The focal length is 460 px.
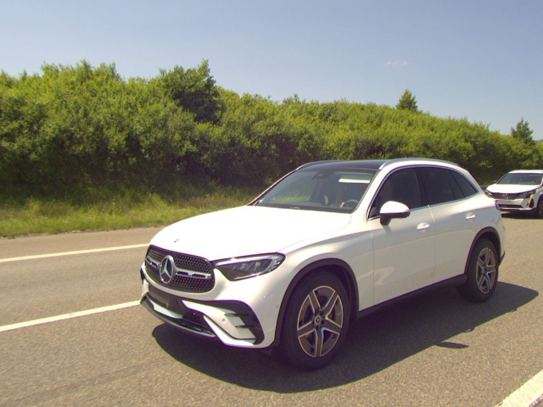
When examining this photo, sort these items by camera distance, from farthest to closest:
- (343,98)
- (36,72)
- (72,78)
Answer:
1. (343,98)
2. (36,72)
3. (72,78)

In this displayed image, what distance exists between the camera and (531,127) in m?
58.1

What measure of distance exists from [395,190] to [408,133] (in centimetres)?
3577

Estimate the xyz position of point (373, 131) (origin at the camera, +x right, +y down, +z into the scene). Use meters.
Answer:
(8.04, -5.49, 36.21)

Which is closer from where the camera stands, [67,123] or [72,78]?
[67,123]

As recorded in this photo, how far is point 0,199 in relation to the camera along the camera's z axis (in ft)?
54.4

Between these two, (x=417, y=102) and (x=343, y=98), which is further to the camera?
(x=417, y=102)

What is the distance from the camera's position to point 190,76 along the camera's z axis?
84.1 ft

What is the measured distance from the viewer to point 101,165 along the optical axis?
75.2ft

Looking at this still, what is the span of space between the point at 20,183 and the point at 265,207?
683 inches

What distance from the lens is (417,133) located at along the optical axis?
129 feet

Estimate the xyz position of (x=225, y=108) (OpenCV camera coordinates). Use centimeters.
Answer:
(-309, -622, 3077)

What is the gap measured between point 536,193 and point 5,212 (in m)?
17.1

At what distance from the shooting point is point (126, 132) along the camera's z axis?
20.8m

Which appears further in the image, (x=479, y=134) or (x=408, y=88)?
(x=408, y=88)

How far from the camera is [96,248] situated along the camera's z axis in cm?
900

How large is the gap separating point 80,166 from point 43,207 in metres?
6.76

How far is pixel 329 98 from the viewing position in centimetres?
4321

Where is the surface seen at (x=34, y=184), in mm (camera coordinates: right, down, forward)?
(-9772, -747, 18775)

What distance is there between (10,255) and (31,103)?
1287cm

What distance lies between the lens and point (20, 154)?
17451 millimetres

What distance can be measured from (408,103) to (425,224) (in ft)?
173

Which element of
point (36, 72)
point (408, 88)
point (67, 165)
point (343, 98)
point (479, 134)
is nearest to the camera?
point (67, 165)
